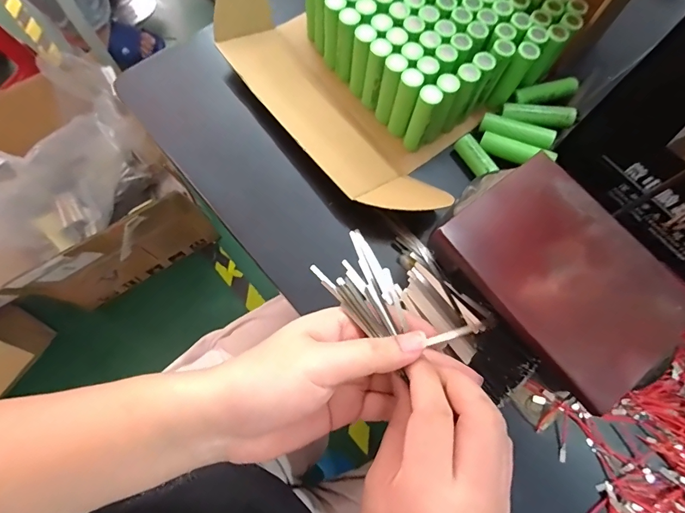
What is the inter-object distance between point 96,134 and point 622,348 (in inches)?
40.66

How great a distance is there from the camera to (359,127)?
14.71 inches

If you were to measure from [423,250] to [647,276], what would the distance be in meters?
0.150

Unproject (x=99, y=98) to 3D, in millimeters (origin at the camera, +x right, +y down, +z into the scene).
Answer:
(-537, -350, 874)

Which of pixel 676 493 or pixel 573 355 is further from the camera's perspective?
pixel 676 493

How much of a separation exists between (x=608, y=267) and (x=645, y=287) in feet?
0.079

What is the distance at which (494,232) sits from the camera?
25.2 cm

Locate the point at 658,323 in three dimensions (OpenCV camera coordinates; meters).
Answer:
(0.189, 0.040, 0.236)

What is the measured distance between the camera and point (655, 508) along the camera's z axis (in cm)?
27.9

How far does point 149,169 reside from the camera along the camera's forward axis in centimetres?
101.9

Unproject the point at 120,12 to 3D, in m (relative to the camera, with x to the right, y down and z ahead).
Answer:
(-0.672, -0.739, 1.196)

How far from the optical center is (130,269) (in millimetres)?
983

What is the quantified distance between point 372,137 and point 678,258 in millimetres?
279

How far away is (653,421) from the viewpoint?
0.987 ft

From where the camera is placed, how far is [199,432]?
0.223 m

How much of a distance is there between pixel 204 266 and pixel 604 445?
99.8 cm

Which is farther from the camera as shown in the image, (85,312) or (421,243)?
(85,312)

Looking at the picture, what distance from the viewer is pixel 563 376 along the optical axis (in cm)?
22.5

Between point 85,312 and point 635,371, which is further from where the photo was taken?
point 85,312

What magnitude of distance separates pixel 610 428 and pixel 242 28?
0.471 m

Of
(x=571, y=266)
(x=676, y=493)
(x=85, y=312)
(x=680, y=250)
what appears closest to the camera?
(x=571, y=266)

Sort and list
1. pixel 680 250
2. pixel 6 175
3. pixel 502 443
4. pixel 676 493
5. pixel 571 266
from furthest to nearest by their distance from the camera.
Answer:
pixel 6 175
pixel 680 250
pixel 676 493
pixel 571 266
pixel 502 443

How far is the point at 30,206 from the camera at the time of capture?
2.914 ft
